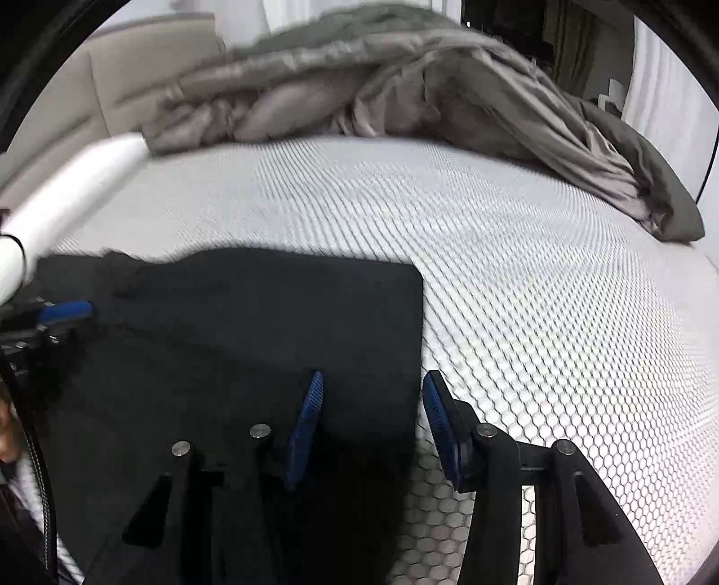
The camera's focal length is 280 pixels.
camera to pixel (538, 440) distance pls That's 12.7 centimeters.
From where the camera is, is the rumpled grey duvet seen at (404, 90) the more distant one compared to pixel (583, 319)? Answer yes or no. yes
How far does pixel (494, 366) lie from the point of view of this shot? The depth is 16.1 centimeters.
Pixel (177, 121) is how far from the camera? 41.4 centimeters, roughly.
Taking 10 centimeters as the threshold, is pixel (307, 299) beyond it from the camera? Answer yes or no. yes
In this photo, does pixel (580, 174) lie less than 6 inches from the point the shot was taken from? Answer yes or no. no
